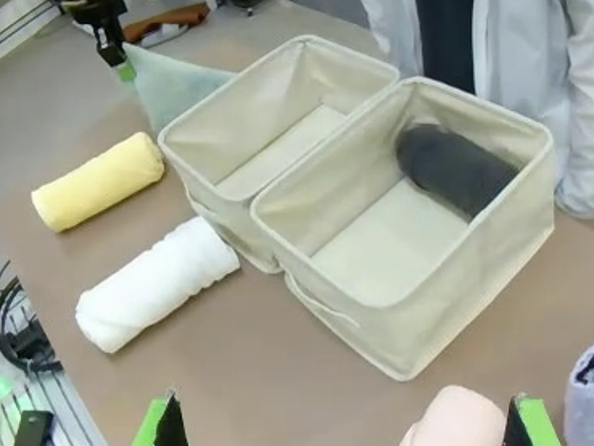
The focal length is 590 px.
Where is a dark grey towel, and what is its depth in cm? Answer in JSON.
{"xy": [464, 174], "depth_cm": 67.0}
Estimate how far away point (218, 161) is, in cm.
85.1
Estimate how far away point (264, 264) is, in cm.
73.6
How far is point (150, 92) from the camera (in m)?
0.920
